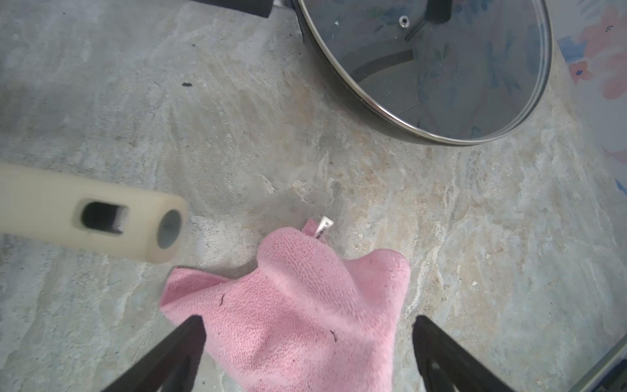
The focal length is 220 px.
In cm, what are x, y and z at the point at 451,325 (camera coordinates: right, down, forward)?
(17.8, 14.7, 27.2)

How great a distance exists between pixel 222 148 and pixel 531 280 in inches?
17.66

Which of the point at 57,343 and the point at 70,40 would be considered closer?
the point at 57,343

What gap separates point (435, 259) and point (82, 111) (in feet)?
1.365

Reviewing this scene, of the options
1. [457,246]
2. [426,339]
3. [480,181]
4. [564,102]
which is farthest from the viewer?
[564,102]

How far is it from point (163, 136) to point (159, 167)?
3.0cm

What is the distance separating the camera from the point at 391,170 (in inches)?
11.19

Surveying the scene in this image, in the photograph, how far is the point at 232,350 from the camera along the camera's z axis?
0.191 metres

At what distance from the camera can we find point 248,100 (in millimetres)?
252

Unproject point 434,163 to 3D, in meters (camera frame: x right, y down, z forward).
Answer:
(0.174, -0.046, 0.302)

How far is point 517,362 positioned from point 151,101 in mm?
533

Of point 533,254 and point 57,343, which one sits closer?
point 57,343

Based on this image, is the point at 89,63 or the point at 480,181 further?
the point at 480,181

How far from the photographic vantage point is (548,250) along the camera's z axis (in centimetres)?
32.8

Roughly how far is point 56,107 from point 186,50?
0.131 meters

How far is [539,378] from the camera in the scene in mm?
292

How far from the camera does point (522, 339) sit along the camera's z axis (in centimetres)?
29.4

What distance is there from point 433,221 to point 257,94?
0.873 ft

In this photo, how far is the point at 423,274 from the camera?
273mm

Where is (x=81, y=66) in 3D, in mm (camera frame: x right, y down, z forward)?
(-226, -124, 217)

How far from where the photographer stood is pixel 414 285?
268mm

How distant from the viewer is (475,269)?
0.292m

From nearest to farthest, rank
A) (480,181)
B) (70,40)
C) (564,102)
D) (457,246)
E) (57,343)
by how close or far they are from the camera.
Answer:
1. (57,343)
2. (70,40)
3. (457,246)
4. (480,181)
5. (564,102)
